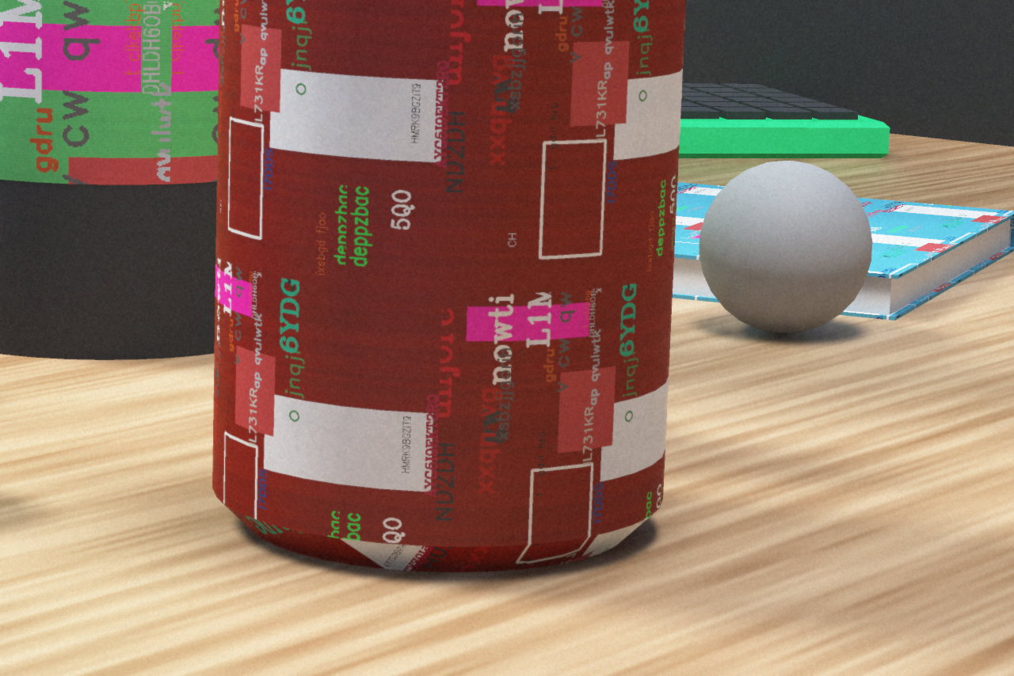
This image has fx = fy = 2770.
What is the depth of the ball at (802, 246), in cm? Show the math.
Actual size ≈ 4.2 cm
Endpoints: (699, 246), (871, 246)
Size in the image = 871 - 699 = 172 px
Depth = focal length × actual size / size in the image = 2770 × 4.2 / 172 = 67.6 cm
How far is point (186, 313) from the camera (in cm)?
63.2
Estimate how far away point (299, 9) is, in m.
0.445
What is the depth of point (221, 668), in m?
0.405
